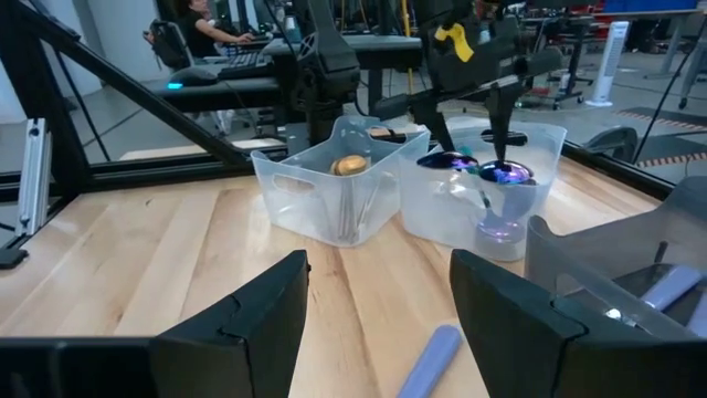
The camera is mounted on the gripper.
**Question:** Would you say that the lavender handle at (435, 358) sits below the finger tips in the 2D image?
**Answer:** yes

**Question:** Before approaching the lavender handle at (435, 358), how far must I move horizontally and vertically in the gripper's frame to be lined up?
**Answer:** right 45 millimetres and down 122 millimetres

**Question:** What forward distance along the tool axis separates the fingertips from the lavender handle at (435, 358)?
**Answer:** about 85 millimetres

